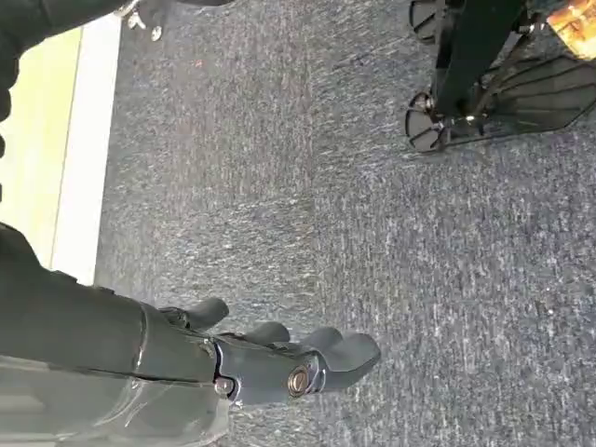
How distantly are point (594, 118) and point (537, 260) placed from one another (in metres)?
0.180

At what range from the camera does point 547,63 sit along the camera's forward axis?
0.528 meters

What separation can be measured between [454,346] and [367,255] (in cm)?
17.7

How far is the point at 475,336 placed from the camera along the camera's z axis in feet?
1.751

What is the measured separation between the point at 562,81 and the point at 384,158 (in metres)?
0.243

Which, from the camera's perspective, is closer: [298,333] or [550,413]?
[550,413]

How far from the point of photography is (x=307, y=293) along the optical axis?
688mm

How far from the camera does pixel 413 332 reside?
579mm

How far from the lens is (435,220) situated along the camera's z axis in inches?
23.01

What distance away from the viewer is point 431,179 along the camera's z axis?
0.596 metres

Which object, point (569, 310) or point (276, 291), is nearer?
point (569, 310)

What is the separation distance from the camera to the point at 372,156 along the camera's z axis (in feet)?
2.144

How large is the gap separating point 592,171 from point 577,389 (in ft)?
0.823

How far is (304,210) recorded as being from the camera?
0.714 m

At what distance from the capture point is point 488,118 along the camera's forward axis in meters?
0.557

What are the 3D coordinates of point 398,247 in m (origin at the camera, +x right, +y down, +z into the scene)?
(0.148, 0.036, 0.611)

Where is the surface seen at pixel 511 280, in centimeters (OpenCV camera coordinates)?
(26.8, 7.2, 52.0)

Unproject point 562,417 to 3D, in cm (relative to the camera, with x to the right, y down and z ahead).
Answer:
(30.1, 22.2, 47.1)

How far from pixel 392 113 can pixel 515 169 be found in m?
0.200

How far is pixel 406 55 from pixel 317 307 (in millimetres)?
430

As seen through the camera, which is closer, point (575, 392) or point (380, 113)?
point (575, 392)
